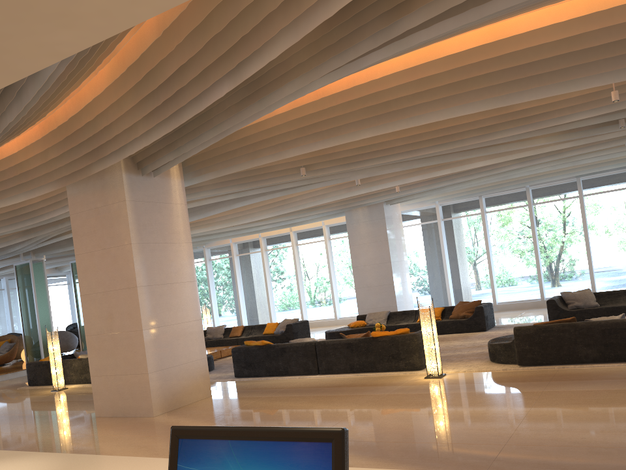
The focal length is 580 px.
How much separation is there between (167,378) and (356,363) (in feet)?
9.87

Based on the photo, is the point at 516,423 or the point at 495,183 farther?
the point at 495,183

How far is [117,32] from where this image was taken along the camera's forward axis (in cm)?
217

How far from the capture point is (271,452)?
136 cm

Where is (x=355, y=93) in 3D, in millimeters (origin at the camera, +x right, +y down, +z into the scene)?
(542, -1784, 7414)

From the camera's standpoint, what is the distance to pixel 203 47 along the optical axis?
540cm

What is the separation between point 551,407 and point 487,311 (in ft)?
23.5

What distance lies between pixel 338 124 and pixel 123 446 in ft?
16.1

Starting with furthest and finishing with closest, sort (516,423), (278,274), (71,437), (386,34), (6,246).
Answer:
(278,274) → (6,246) → (71,437) → (516,423) → (386,34)

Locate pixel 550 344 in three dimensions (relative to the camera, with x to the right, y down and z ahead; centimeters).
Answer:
(329, 151, 784)

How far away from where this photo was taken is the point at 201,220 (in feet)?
54.6

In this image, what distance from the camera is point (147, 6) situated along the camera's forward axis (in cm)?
201

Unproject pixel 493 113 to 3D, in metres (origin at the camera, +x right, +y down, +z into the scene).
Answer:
(2.76, -1.84, 8.87)

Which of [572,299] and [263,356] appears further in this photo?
[572,299]

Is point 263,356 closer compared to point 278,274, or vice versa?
point 263,356

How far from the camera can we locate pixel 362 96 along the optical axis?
24.1 ft

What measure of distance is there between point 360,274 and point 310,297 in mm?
4398

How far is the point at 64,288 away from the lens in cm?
2694

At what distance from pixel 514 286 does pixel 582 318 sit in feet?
18.2

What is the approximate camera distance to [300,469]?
1304mm

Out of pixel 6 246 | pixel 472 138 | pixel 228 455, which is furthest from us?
pixel 6 246

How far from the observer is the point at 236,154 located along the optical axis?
9.01 meters

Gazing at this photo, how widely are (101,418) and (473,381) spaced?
5.48 meters
